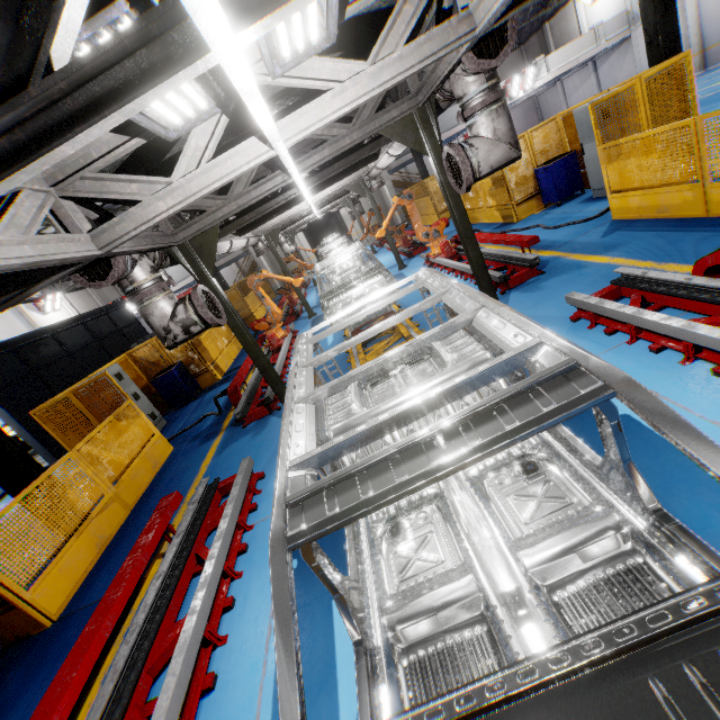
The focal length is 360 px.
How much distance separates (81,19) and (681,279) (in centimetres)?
527

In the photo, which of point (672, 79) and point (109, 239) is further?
point (672, 79)

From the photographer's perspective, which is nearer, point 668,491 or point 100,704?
point 668,491

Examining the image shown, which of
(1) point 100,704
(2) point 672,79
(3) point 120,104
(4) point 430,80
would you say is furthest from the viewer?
(2) point 672,79

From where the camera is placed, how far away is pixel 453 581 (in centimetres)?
230

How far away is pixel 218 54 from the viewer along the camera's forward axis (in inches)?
56.7

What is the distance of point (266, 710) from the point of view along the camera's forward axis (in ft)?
8.43

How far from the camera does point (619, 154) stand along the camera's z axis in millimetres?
6703

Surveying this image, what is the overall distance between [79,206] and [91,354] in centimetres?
1620

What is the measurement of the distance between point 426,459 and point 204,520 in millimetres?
4461

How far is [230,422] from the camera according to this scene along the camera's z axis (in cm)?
812

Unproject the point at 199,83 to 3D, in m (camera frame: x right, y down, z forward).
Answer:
(-1.18, -2.03, 2.64)

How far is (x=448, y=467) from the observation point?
4.07 ft

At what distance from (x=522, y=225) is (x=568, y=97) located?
30786 mm

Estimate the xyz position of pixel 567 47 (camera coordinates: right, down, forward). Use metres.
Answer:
(13.69, -20.60, 23.75)

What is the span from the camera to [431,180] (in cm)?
1805

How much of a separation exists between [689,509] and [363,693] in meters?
2.34

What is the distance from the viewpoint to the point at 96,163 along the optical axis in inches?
125

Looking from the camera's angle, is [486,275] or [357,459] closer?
[357,459]

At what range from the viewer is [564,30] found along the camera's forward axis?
2845cm

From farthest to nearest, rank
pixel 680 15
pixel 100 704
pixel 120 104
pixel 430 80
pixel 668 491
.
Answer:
pixel 680 15
pixel 430 80
pixel 100 704
pixel 668 491
pixel 120 104

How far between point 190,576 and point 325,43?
5383 mm

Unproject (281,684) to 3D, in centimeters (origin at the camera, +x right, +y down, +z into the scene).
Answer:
(-25, 103, 114)
